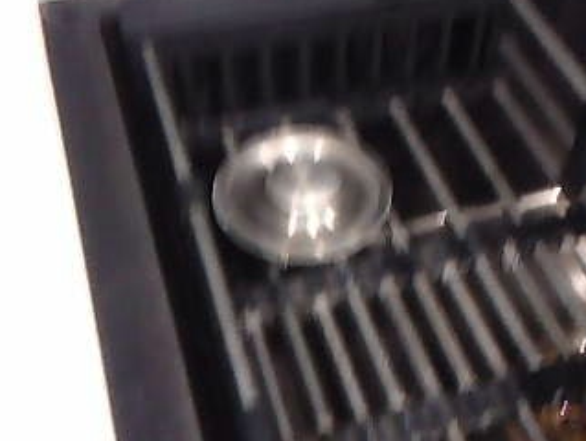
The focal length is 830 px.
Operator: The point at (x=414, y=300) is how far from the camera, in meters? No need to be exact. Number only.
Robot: 0.39
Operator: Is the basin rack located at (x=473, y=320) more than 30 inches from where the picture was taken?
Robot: No.
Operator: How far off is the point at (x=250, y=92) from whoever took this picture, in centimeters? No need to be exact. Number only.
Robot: 44
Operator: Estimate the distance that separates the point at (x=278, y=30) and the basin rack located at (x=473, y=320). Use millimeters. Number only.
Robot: 170
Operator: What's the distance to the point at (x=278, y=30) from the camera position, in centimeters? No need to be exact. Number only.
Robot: 41
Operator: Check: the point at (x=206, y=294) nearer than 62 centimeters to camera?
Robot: Yes.
